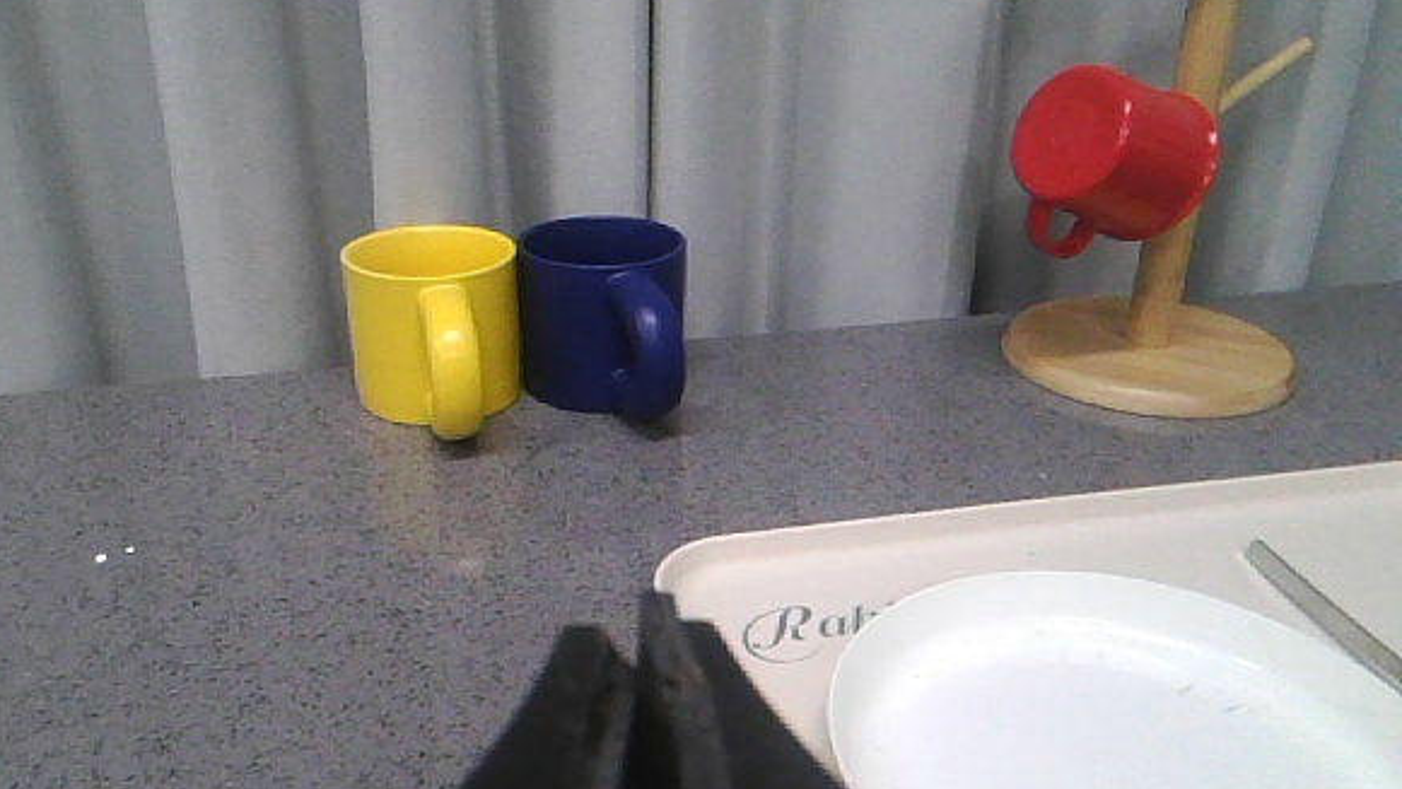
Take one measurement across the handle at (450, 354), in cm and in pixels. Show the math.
Actual span ~ 7.2 cm
Edges: (444, 286), (459, 438)
Span in pixels = sqrt((459 - 444)**2 + (438 - 286)**2) = 153 px
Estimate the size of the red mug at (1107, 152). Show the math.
Actual span ~ 9.2 cm
Edges: (1015, 175), (1215, 127)
Span in pixels = sqrt((1215 - 1015)**2 + (175 - 127)**2) = 206 px
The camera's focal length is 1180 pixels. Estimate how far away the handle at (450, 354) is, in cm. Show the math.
Distance from the camera = focal length * actual span / span in pixels = 1180 * 7.2 / 153 = 55.5 cm
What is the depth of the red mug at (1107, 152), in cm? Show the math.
Distance from the camera = focal length * actual span / span in pixels = 1180 * 9.2 / 206 = 52.7 cm
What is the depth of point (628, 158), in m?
0.654
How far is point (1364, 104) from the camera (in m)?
0.734
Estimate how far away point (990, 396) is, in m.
0.627
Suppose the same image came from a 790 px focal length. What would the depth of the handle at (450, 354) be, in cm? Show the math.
Distance from the camera = focal length * actual span / span in pixels = 790 * 7.2 / 153 = 37.2 cm
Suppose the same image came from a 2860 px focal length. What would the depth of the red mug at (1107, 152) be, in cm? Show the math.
Distance from the camera = focal length * actual span / span in pixels = 2860 * 9.2 / 206 = 127.7 cm
